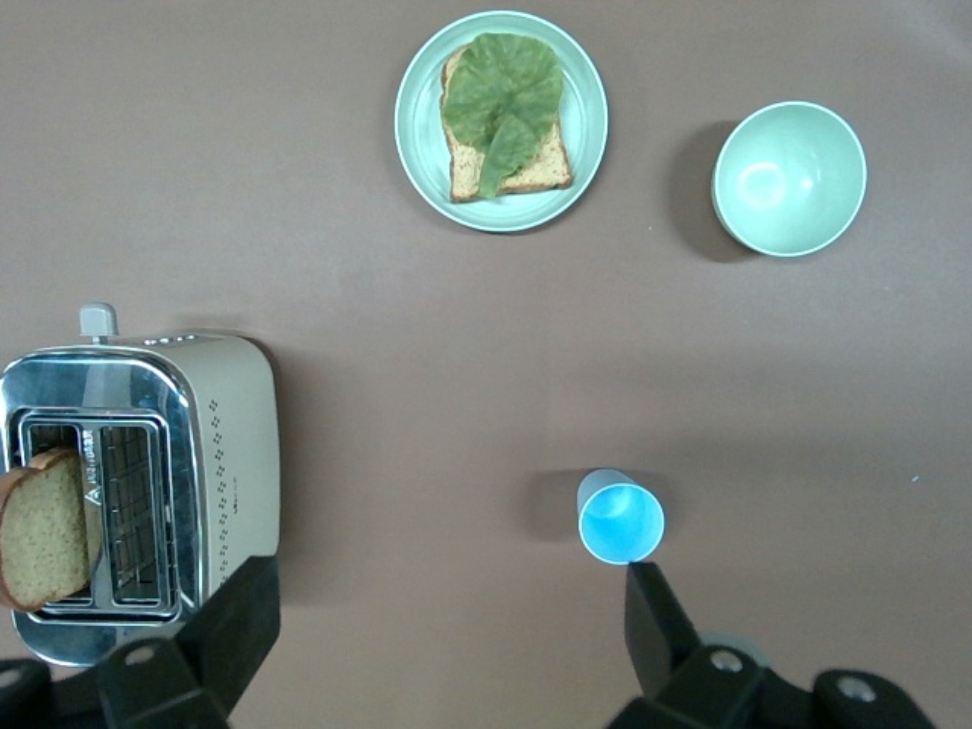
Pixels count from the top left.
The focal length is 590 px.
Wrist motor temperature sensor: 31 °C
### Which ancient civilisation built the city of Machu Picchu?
Machu Picchu was built by the Inca civilisation.

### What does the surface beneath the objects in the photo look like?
The objects rest on a plain, flat, greyish-brown surface.

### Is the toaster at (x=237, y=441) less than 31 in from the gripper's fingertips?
Yes

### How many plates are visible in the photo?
There is one plate visible.

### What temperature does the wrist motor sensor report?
The wrist motor sensor reports a temperature of 31 °C.

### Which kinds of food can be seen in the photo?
Sliced bread and a green leaf

